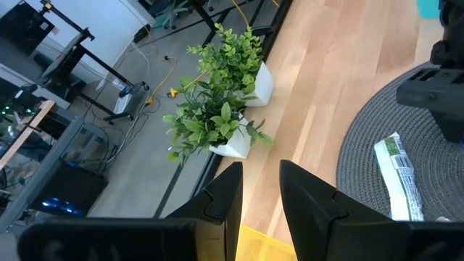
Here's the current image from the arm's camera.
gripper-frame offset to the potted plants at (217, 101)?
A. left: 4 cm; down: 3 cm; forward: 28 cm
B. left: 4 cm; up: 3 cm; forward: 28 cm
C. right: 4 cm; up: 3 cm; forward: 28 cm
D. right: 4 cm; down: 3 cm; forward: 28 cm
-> A
